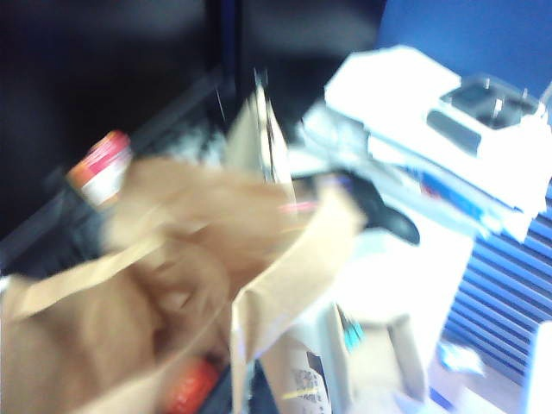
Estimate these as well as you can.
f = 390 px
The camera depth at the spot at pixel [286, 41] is 667 millimetres.
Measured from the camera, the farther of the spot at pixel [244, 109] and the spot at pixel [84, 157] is the spot at pixel [244, 109].
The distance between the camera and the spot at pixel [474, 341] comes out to 1323 millimetres.
